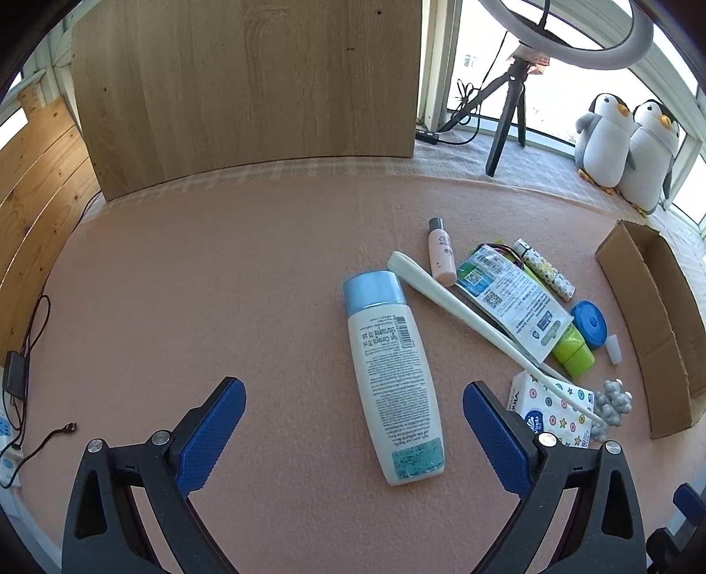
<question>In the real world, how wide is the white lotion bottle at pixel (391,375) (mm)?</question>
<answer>50 mm.</answer>
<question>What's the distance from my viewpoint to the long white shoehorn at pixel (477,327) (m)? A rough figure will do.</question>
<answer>0.20 m.</answer>
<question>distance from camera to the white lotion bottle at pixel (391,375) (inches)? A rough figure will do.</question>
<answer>7 in.</answer>
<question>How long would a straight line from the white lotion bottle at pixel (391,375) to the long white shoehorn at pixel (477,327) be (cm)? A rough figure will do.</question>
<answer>8 cm.</answer>
